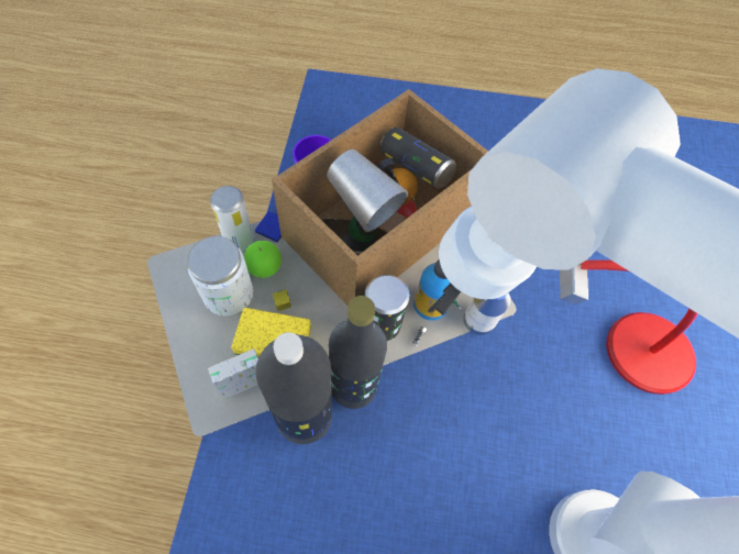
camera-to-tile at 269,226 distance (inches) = 38
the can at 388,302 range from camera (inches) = 31
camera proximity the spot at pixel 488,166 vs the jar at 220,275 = spot at pixel 488,166
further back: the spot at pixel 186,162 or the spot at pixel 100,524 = spot at pixel 186,162
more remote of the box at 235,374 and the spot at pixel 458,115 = spot at pixel 458,115
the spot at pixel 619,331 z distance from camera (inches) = 36
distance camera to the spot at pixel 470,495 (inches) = 31
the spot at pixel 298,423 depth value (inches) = 27
